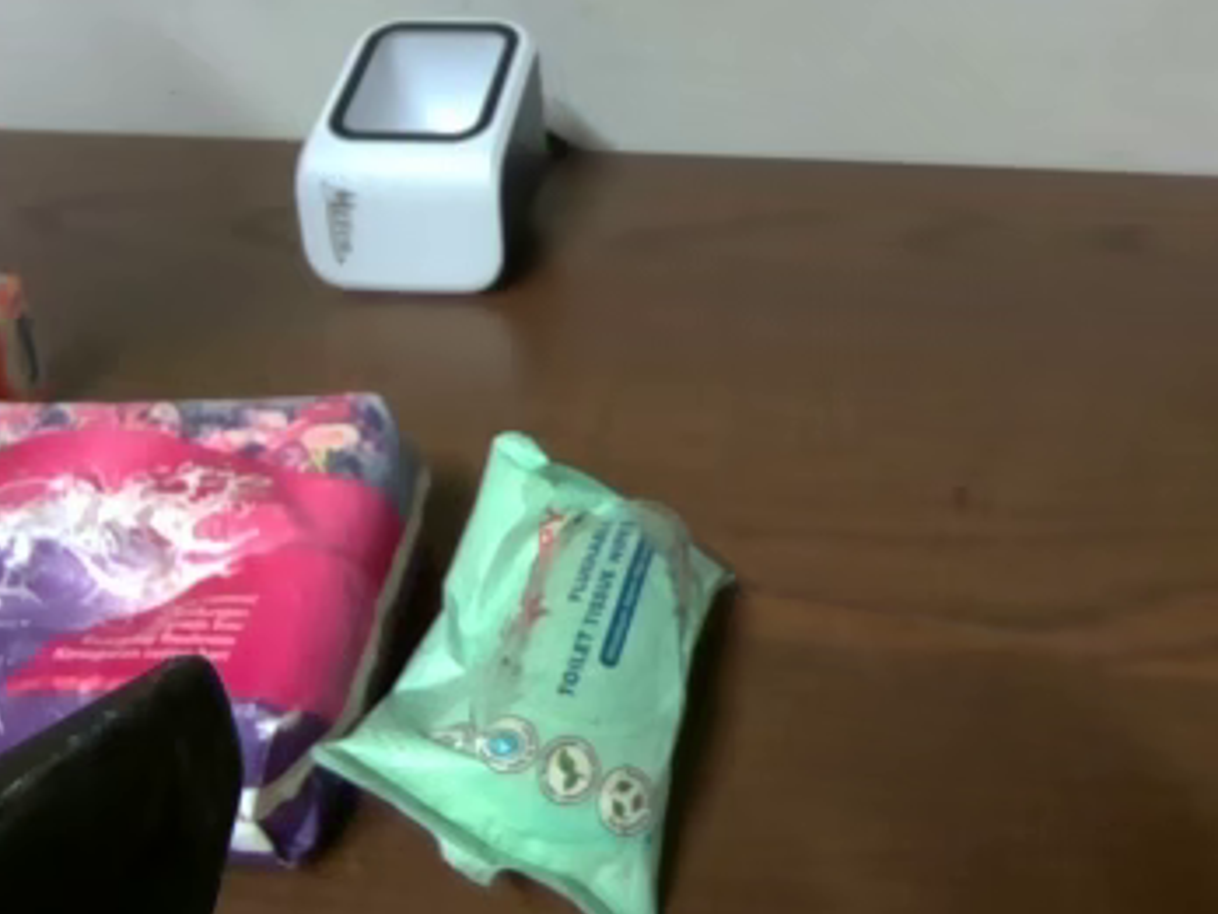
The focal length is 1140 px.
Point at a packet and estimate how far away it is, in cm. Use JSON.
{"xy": [516, 740], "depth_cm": 24.3}
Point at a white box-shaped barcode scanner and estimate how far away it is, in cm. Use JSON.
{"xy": [428, 141], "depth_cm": 46.4}
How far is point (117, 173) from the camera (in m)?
0.597
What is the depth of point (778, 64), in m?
0.575
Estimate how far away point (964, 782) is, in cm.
27.6
